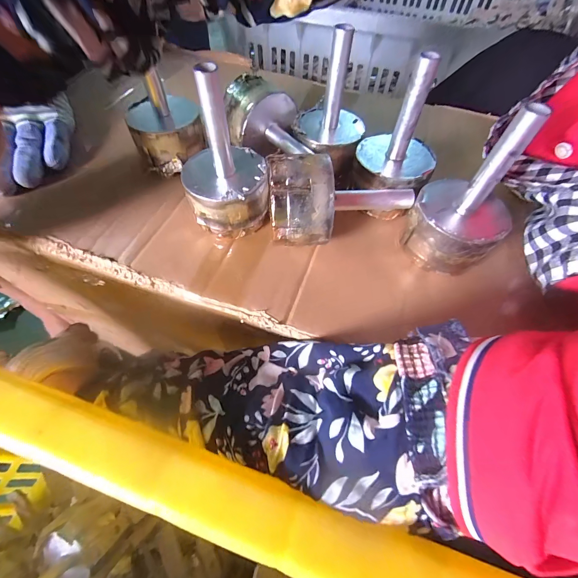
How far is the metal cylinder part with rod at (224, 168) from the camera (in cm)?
20.3
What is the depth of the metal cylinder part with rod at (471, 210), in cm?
18.8
